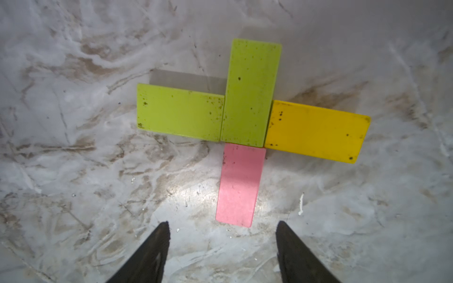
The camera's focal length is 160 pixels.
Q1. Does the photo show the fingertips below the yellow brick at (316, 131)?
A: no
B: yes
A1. B

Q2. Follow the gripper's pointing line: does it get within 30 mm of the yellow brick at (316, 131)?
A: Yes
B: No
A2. B

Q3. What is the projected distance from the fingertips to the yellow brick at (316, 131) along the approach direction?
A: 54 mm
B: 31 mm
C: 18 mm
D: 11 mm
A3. B

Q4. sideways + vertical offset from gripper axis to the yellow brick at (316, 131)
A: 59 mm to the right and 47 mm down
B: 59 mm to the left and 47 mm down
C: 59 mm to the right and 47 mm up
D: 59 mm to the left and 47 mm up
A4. C

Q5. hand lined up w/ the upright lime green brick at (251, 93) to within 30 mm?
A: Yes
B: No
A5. B

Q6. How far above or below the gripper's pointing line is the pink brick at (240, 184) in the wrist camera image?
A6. 10 mm up

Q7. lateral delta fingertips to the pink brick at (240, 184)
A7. 11 mm to the right

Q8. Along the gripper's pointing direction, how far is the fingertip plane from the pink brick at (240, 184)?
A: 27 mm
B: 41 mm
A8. A

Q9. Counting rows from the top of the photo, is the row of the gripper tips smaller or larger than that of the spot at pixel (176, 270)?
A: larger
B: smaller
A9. B

